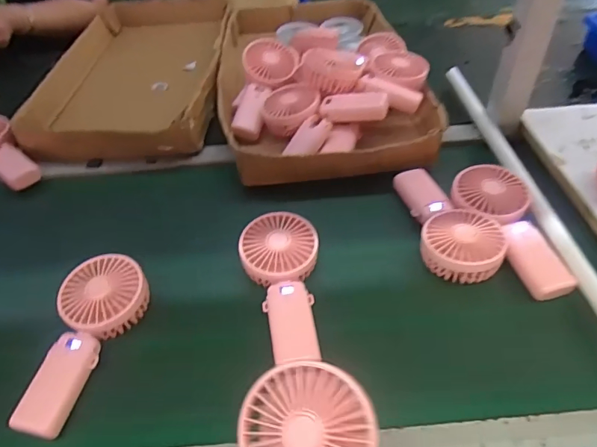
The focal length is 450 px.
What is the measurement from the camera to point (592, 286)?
0.465 m

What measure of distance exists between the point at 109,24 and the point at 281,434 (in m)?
0.967

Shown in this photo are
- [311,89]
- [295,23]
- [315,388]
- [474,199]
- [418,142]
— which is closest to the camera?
[315,388]

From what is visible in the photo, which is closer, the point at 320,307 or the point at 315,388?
the point at 315,388

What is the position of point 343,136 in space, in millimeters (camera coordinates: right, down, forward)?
(63, -122, 637)

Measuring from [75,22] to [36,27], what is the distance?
100 millimetres

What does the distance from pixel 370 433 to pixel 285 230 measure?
0.273m

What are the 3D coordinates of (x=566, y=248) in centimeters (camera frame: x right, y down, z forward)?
(29.5, 2.7, 50.1)

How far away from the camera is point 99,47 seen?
35.60 inches

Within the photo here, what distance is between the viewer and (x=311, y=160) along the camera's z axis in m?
0.595

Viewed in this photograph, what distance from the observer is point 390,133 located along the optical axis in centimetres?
71.8

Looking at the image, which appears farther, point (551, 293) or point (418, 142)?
point (418, 142)

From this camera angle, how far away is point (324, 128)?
0.632m

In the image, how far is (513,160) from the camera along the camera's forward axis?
0.601 meters

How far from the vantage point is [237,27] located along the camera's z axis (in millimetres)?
916

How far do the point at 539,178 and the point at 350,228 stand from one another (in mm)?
278

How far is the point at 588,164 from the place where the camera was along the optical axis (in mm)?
578

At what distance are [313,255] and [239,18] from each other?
658mm

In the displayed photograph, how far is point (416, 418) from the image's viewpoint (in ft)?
1.642

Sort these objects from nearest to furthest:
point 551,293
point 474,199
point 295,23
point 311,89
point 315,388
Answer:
point 315,388 → point 551,293 → point 474,199 → point 311,89 → point 295,23

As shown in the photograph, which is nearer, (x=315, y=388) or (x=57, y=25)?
(x=315, y=388)

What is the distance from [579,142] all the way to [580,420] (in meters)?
0.378

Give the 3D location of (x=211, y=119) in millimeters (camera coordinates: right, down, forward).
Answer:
(-142, -168, 730)
